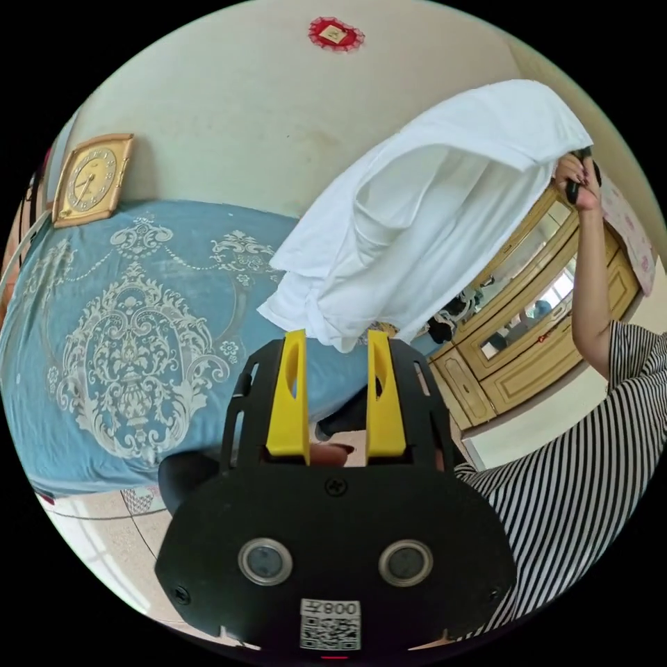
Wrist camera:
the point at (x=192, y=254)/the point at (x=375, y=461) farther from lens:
The point at (x=192, y=254).
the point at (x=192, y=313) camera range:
40.8 cm.
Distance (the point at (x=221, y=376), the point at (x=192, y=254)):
43.7 cm.
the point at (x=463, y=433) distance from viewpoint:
165.7 cm.
